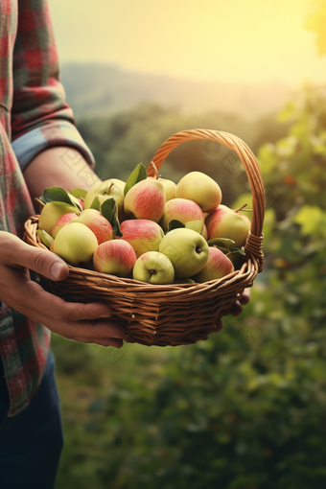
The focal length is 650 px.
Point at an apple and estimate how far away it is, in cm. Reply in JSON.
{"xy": [185, 251], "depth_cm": 89.8}
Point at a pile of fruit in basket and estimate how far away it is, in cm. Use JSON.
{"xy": [147, 229], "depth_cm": 94.1}
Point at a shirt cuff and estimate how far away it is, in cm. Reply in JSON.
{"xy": [50, 140], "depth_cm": 108.7}
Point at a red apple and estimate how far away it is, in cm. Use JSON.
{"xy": [228, 225], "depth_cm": 100.4}
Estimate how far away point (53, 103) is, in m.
1.13
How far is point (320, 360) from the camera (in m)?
1.55
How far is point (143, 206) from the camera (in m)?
0.97
